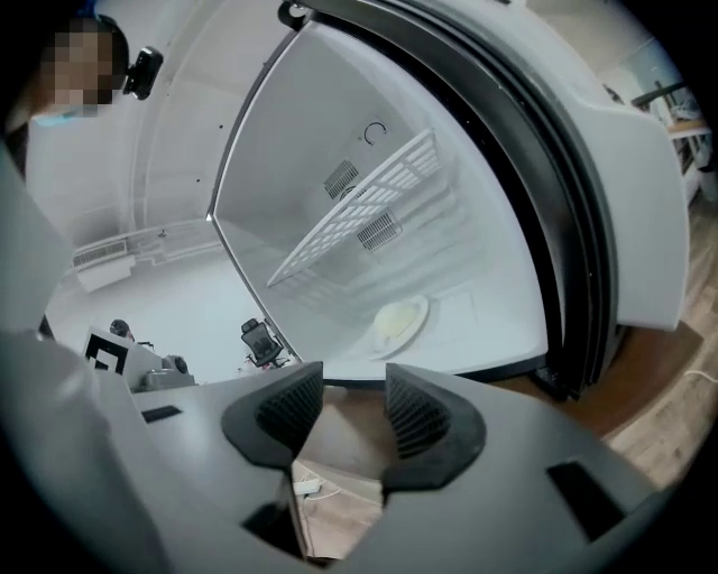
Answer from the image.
Input: the camera and the point at (290, 400) less than 45 mm apart? Answer yes or no.
Output: No
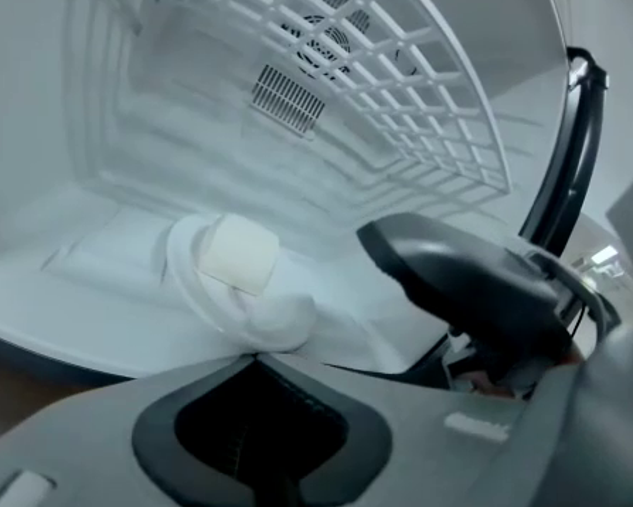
Input: the camera and the point at (143, 227) less than 300 mm apart? Answer yes or no.
Output: Yes
